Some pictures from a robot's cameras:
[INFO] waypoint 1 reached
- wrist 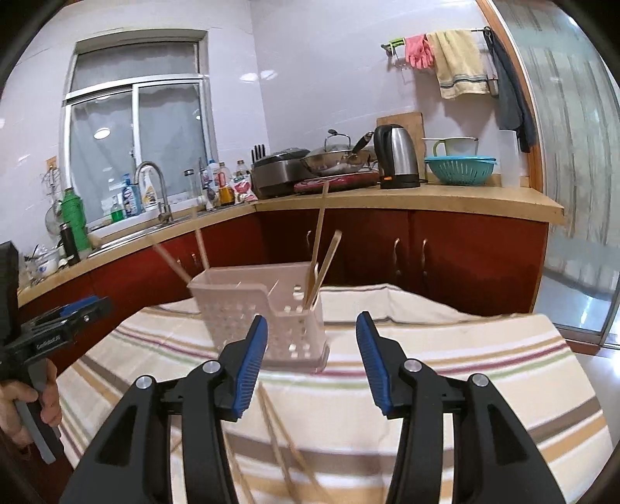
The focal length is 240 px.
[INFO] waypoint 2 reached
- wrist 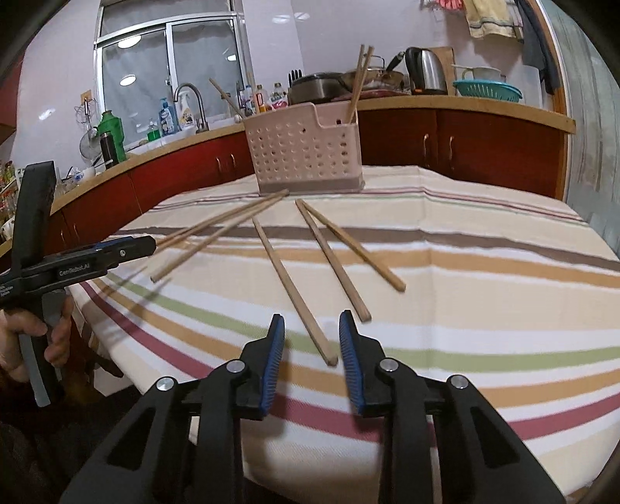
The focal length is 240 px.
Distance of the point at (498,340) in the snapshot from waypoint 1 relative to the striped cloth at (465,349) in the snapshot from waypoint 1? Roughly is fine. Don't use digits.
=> Three inches.
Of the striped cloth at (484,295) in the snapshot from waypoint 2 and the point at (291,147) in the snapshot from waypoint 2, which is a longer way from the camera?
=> The point at (291,147) in the snapshot from waypoint 2.
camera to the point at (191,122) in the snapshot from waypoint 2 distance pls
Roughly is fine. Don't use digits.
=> Forty-seven inches.
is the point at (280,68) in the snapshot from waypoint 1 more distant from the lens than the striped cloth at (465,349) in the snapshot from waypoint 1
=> Yes.
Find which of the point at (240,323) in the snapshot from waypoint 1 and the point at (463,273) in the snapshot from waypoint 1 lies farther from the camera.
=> The point at (463,273) in the snapshot from waypoint 1.
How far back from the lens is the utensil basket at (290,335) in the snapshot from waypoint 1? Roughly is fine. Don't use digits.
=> Twelve inches.
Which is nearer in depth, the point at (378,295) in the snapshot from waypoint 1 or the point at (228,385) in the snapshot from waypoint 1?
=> The point at (228,385) in the snapshot from waypoint 1.
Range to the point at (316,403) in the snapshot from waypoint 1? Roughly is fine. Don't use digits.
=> Ten inches.
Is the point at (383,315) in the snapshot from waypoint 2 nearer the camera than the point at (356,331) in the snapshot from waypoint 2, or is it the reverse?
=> The point at (356,331) in the snapshot from waypoint 2.
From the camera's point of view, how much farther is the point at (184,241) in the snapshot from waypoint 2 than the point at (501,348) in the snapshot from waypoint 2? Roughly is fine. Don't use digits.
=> Eight inches.
